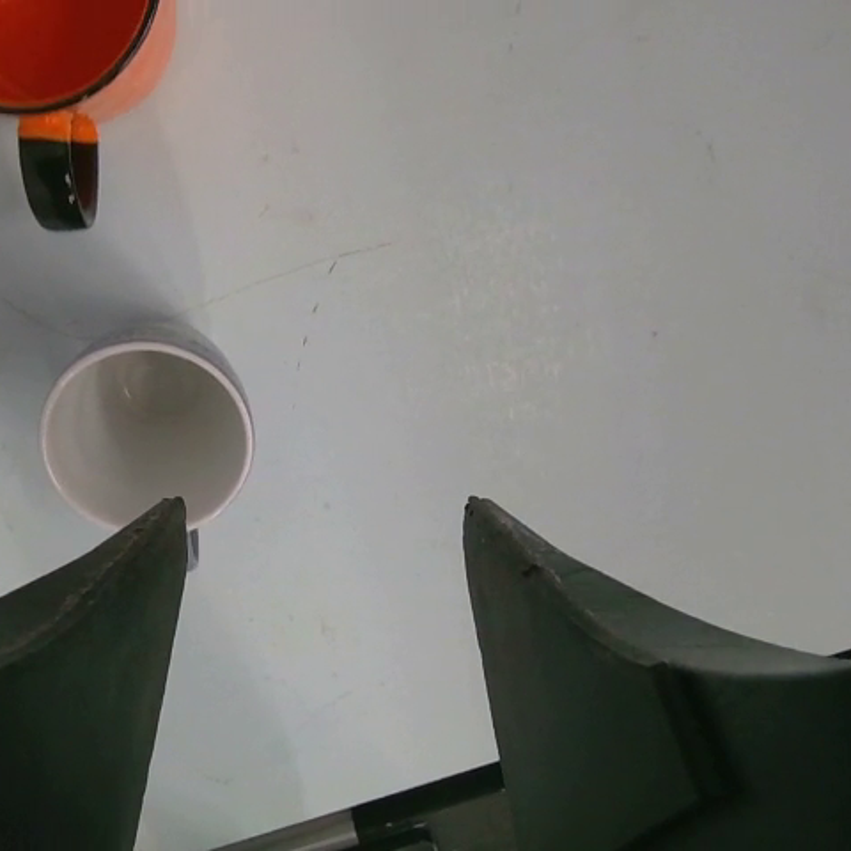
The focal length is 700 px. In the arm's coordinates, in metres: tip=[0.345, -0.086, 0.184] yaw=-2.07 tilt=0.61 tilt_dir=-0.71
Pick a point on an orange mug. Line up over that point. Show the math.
Orange mug: pixel (66, 66)
Spot straight below the gripper: (276, 361)
Error right in the image ≈ -0.077 m
Error up in the image ≈ 0.119 m
Image right, in the arm's axes = (cos(yaw), sin(yaw)) = (cos(-2.07), sin(-2.07)) = (-0.479, -0.878)
Image up, in the arm's axes = (-sin(yaw), cos(yaw)) = (0.878, -0.479)
Move = error right × image right + error up × image up = -0.077 × (-0.479, -0.878) + 0.119 × (0.878, -0.479) = (0.141, 0.011) m
Target = tip + move = (0.345, -0.086) + (0.141, 0.011) = (0.486, -0.075) m
Distance to move = √(0.141² + 0.011²) = 0.141 m
Lined up before moving (within 0.02 m)? 0.141 ≥ 0.02, so no
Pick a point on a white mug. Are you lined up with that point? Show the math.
White mug: pixel (148, 421)
Spot straight below the gripper: (276, 361)
Error right in the image ≈ -0.058 m
Error up in the image ≈ -0.023 m
Image right, in the arm's axes = (cos(yaw), sin(yaw)) = (cos(-2.07), sin(-2.07)) = (-0.479, -0.878)
Image up, in the arm's axes = (-sin(yaw), cos(yaw)) = (0.878, -0.479)
Move = error right × image right + error up × image up = -0.058 × (-0.479, -0.878) + (-0.023) × (0.878, -0.479) = (0.008, 0.062) m
Target = tip + move = (0.345, -0.086) + (0.008, 0.062) = (0.353, -0.024) m
Distance to move = √(0.008² + 0.062²) = 0.063 m
Lined up (within 0.02 m)? 0.063 ≥ 0.02, so no
